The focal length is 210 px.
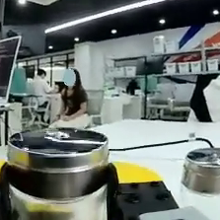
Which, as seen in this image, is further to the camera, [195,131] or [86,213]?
[195,131]

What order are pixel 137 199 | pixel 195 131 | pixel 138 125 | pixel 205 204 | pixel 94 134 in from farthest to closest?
pixel 138 125, pixel 195 131, pixel 205 204, pixel 94 134, pixel 137 199

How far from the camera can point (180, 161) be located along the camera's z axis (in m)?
0.496

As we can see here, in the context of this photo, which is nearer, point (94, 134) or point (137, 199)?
point (137, 199)

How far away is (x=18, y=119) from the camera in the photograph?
2.055 m

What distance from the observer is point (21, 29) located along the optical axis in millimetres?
1825

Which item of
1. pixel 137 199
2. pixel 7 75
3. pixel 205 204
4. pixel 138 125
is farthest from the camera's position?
pixel 138 125

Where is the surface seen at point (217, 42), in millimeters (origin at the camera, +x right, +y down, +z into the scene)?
(2660, -1431, 4344)

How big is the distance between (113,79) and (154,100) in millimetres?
1458

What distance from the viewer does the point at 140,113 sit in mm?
4191

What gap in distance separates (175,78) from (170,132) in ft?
14.179

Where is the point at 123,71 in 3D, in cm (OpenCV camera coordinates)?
(36.8, -97.9, 535.1)

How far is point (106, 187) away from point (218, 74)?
4.026ft

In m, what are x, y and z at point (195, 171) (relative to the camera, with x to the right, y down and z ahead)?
(0.070, 0.051, 0.154)

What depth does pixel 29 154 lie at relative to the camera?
86mm

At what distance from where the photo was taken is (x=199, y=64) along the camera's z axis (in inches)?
175.75

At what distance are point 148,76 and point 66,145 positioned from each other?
3740 millimetres

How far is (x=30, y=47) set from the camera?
6.036 ft

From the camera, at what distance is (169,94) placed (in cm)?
429.3

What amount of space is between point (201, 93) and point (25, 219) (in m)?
1.226

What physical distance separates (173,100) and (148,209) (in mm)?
4153

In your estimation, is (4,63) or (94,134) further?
(4,63)

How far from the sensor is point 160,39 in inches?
191.72
